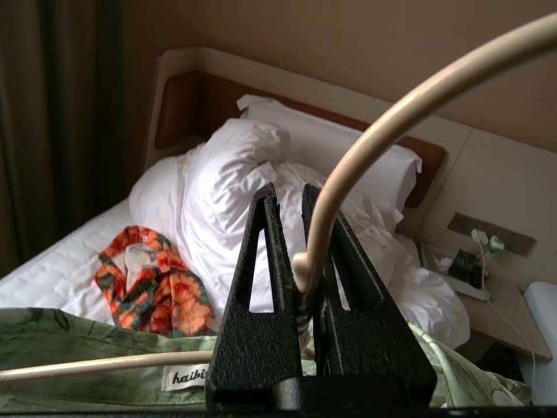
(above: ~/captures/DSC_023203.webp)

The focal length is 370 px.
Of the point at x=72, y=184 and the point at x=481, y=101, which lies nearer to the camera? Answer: point at x=481, y=101
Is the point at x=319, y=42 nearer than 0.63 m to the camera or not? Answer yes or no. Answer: No.
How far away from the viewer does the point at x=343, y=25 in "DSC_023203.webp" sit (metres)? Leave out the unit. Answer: 1.49
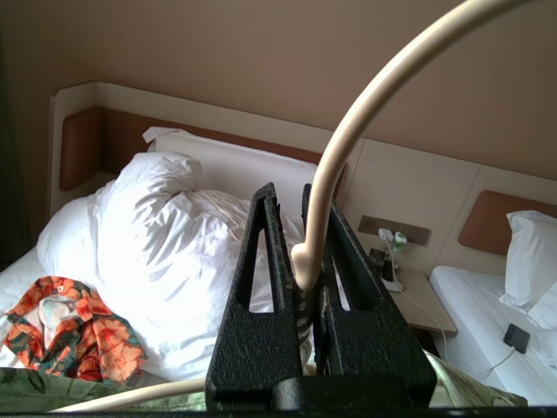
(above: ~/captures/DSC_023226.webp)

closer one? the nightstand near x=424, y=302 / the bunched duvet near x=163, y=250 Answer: bunched duvet
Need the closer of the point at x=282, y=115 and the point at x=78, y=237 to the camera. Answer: point at x=78, y=237
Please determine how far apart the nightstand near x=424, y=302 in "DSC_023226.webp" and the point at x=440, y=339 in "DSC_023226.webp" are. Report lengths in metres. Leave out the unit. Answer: 0.17
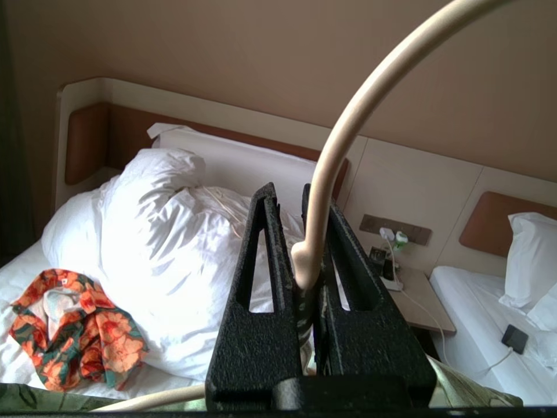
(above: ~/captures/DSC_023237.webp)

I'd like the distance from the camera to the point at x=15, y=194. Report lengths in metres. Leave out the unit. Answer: 1.84
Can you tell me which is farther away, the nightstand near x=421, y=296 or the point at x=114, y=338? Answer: nightstand near x=421, y=296
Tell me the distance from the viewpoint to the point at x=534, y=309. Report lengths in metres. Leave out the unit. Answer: 1.65
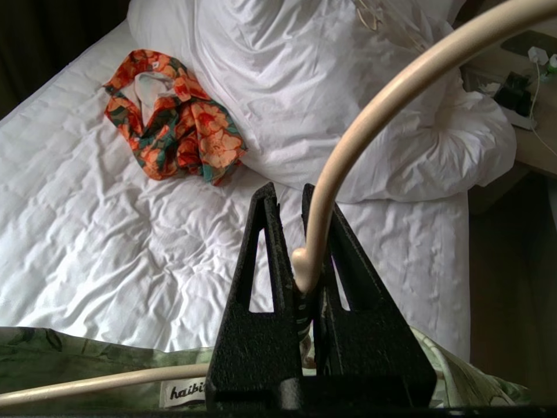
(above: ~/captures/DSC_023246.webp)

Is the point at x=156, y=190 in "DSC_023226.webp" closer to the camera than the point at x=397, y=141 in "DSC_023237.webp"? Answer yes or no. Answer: Yes.
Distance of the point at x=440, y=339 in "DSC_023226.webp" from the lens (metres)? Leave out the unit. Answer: 1.66
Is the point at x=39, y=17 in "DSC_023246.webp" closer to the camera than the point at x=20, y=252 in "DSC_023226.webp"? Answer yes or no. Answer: Yes.
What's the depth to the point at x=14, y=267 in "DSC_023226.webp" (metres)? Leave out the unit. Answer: 1.19
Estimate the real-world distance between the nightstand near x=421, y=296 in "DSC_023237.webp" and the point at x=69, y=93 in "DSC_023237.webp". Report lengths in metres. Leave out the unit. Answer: 1.71
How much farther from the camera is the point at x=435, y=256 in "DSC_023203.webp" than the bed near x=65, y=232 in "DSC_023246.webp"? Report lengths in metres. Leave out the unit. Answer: 0.96
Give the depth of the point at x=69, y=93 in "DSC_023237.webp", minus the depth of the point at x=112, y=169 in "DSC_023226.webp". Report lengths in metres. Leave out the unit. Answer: -0.27
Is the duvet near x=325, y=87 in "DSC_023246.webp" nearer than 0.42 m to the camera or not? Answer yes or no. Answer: No.
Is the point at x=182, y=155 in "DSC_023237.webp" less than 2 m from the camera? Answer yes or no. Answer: Yes.
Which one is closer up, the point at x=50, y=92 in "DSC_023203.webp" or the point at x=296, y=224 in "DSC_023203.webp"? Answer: point at x=296, y=224 in "DSC_023203.webp"
